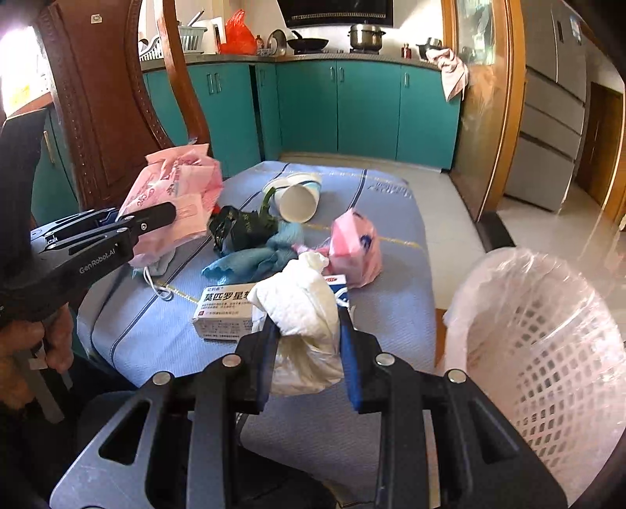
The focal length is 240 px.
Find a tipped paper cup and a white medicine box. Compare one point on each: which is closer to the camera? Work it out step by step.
Tipped paper cup: pixel (297, 200), depth ≈ 29.9 cm
White medicine box: pixel (225, 311), depth ≈ 18.4 cm
Compare the depths: 18.4 < 29.9
Closer: white medicine box
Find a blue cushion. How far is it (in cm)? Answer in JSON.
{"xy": [383, 219], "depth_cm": 31.1}
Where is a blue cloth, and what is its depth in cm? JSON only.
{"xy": [254, 257], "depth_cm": 23.0}
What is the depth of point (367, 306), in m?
0.21
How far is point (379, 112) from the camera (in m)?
1.34
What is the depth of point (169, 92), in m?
0.59
